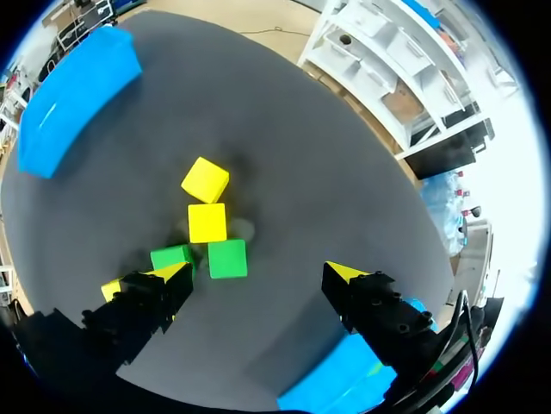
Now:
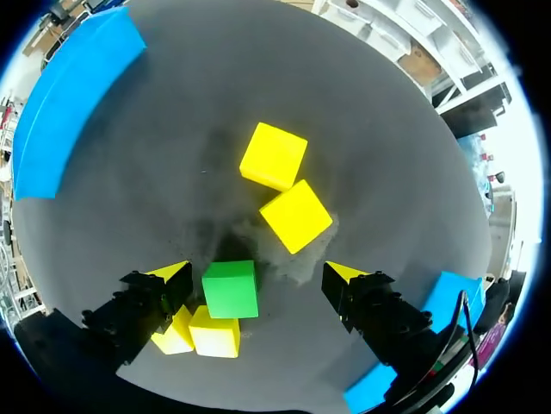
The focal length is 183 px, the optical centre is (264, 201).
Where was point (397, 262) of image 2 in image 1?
[311, 273]
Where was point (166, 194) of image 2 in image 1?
[136, 193]
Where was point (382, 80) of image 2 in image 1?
[321, 120]
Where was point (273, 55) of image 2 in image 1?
[229, 98]
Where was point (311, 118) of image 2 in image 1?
[243, 151]
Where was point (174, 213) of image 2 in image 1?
[139, 207]
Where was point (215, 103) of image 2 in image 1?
[179, 133]
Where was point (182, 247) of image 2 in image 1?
[140, 232]
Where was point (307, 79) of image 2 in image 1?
[250, 120]
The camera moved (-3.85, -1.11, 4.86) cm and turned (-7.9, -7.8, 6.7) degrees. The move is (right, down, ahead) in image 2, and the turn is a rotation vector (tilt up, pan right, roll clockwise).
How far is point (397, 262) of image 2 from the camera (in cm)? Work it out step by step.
Match in image 1: (311, 273)
Lens distortion: too large to triangulate
Depth by eye ≈ 12.1 cm
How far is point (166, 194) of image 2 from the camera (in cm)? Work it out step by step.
Match in image 1: (136, 193)
Lens distortion: too large to triangulate
Depth by eye ≈ 11.6 cm
